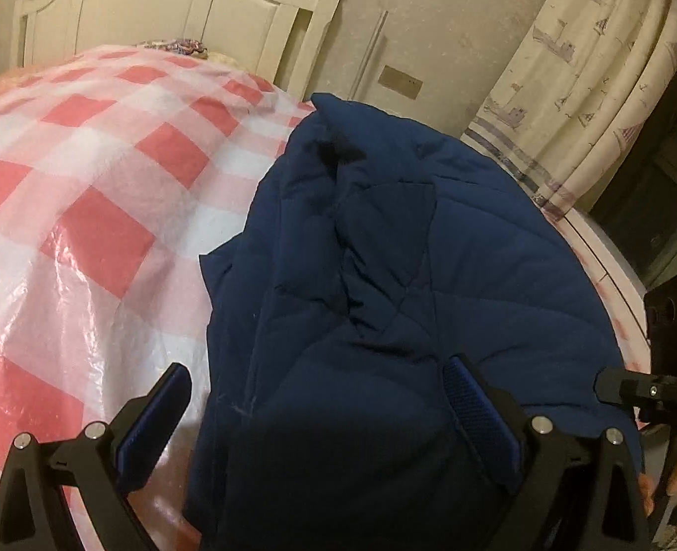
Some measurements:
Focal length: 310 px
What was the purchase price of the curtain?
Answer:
It cannot be determined from the photo.
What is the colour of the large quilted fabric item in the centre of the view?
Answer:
Dark blue.
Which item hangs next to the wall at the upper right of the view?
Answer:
A patterned curtain.
Let me know the depth of the spot at pixel 520,480. Report lengths in millimetres.
Answer:
51
